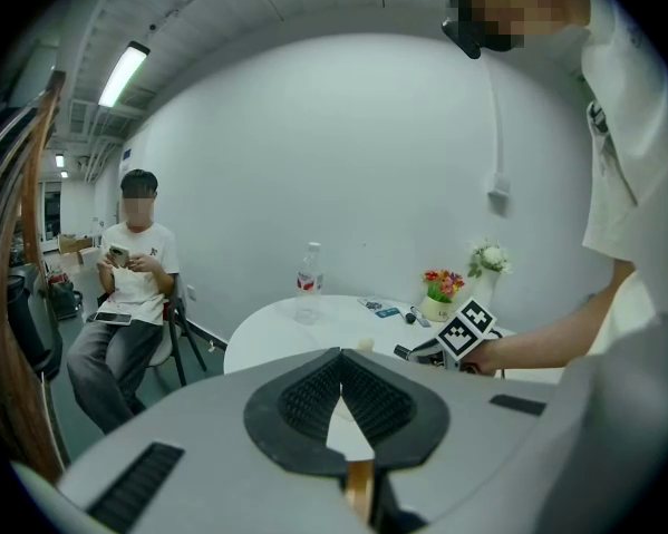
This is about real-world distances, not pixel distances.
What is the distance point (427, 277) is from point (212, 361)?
1492mm

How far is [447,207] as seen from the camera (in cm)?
58.2

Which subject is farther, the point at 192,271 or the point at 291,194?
the point at 192,271

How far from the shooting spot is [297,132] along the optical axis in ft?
2.183

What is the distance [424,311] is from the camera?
59.3 cm

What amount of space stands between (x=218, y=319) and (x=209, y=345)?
33.4 cm

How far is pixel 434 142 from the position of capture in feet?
1.759

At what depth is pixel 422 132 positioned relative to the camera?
1.767 ft

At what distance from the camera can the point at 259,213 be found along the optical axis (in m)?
0.800

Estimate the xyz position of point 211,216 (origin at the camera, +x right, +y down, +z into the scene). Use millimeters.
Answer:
(-766, -311, 897)

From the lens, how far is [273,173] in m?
0.737

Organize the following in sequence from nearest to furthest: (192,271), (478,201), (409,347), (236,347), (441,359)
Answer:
(441,359) → (236,347) → (409,347) → (478,201) → (192,271)

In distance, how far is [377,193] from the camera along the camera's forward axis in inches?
25.31

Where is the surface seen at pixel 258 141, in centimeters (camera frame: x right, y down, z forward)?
(-40.3, -66.4, 72.2)

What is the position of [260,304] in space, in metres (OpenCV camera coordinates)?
(-0.424, 0.219, 0.916)

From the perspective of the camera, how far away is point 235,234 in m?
0.866

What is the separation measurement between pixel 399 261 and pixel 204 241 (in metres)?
1.170

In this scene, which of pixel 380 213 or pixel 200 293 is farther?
pixel 200 293

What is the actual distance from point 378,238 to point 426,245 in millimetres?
203

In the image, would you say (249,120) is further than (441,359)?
Yes

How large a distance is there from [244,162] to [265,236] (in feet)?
1.446

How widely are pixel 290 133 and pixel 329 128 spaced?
197mm

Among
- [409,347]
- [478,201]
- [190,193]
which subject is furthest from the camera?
[190,193]
